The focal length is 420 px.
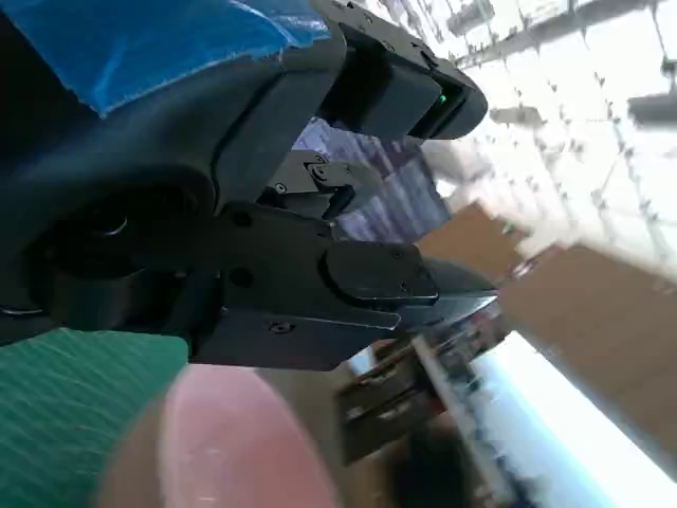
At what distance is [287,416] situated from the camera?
36.7cm

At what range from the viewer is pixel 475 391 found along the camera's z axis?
2763 millimetres

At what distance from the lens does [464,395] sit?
2.73 meters

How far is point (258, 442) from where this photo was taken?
36.6cm

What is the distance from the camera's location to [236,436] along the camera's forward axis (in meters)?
0.36

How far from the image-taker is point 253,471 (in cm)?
36.1

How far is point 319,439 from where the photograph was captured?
99.72 inches

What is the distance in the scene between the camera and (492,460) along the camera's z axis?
2188 mm

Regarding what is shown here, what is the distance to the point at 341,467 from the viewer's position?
8.398 feet
